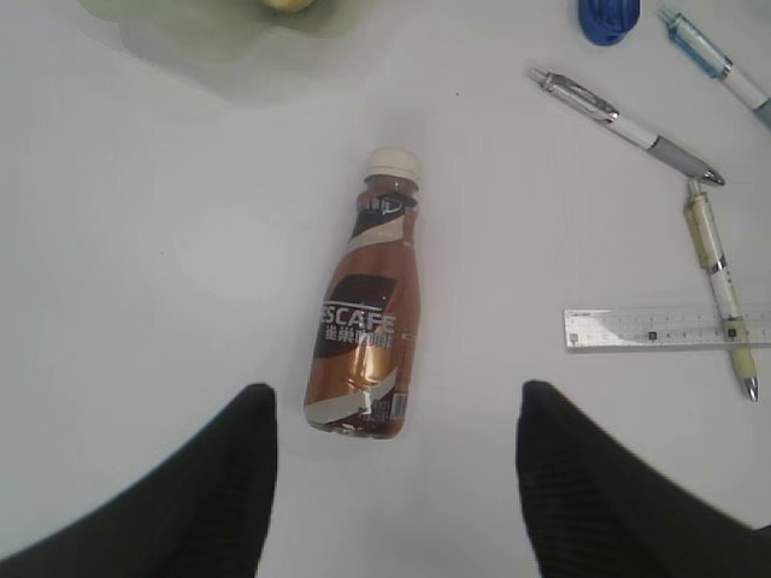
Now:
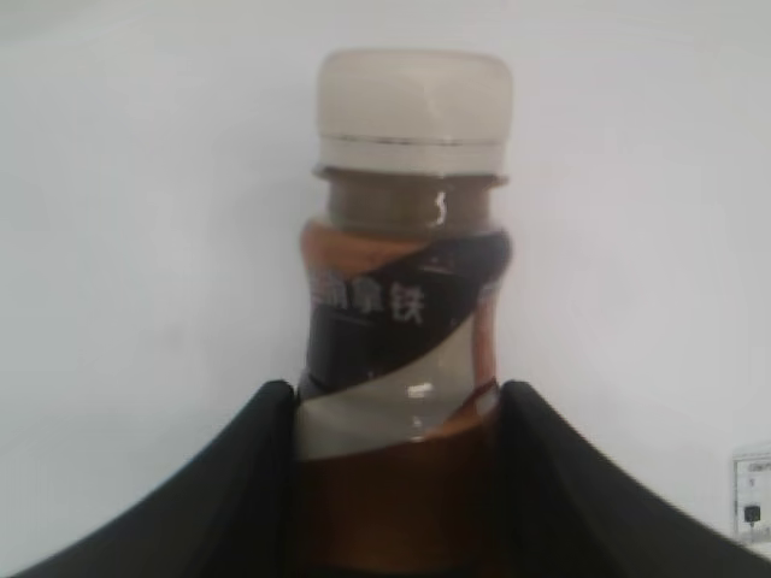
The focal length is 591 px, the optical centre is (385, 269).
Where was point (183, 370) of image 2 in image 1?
[308, 244]
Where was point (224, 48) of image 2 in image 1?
[340, 121]
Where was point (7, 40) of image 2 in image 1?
[263, 112]
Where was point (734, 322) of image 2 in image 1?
[547, 248]
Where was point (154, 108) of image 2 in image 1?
[312, 140]
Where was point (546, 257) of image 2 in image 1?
[463, 212]
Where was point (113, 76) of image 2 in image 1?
[299, 128]
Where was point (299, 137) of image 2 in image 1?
[365, 155]
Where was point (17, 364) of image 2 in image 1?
[243, 234]
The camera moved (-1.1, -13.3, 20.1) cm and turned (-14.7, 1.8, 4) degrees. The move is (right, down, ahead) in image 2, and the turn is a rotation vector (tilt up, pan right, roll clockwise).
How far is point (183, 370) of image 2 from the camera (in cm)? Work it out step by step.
In image 1: (308, 244)
Lens distortion: small
Corrected for the turn = (308, 244) rotated by (14.7, -1.8, -4) degrees = (278, 93)
Disparity in y = 93 - 370 = -277 px
Pixels from centre = 93 - 269 = -176 px
Depth = (focal length * move down - pixels from centre * move ahead) / disparity = (591 * (-13.3) - (-176) * 20.1) / (-277) = (-7860.3 - (-3537.6)) / (-277) = -4322.7 / (-277) = 15.6 cm
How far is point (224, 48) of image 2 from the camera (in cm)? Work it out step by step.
In image 1: (340, 121)
Lens distortion: small
Corrected for the turn = (340, 121) rotated by (14.7, -1.8, -4) degrees = (298, -51)
Disparity in y = -51 - 48 = -99 px
Pixels from centre = -51 - 269 = -320 px
Depth = (focal length * move down - pixels from centre * move ahead) / disparity = (591 * (-13.3) - (-320) * 20.1) / (-99) = (-7860.3 - (-6432)) / (-99) = -1428.3 / (-99) = 14.4 cm
